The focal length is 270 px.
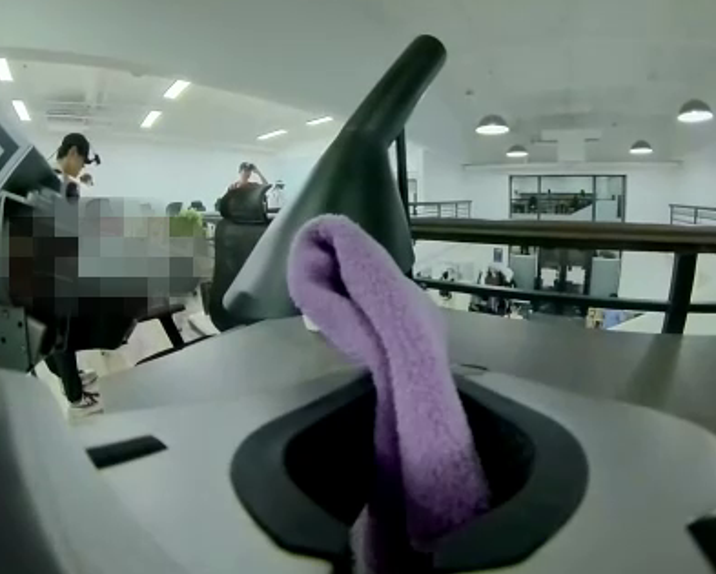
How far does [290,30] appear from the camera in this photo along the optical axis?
2029mm

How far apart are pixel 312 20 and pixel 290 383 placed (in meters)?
3.32

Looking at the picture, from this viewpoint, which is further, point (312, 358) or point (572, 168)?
point (572, 168)

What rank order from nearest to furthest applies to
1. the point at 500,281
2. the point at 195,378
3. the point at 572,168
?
the point at 195,378 < the point at 572,168 < the point at 500,281

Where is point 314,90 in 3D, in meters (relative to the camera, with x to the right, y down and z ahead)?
(-0.581, -2.150, 2.604)

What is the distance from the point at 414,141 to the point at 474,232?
4371mm

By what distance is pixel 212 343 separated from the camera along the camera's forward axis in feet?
2.23

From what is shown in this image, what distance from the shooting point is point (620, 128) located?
11.338 ft

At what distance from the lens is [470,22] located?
2.15 meters

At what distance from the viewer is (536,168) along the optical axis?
17.481 ft

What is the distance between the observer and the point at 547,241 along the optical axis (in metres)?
0.66

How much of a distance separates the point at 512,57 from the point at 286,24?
310.5 cm

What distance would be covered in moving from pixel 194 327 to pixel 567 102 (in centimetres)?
642.2

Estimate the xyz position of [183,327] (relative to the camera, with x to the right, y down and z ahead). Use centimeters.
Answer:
(-162.0, 41.6, 248.1)

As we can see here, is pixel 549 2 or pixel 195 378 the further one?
pixel 549 2

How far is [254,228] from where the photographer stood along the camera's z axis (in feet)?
3.77

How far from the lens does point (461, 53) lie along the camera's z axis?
2759 millimetres

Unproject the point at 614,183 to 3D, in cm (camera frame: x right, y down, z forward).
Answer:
(596.0, -218.2, 435.3)

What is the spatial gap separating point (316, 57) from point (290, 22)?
47.6 centimetres

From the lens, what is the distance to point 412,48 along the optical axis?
0.21 m

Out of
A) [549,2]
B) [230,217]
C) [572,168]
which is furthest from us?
[572,168]

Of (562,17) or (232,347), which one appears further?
(562,17)

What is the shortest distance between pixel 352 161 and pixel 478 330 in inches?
24.13
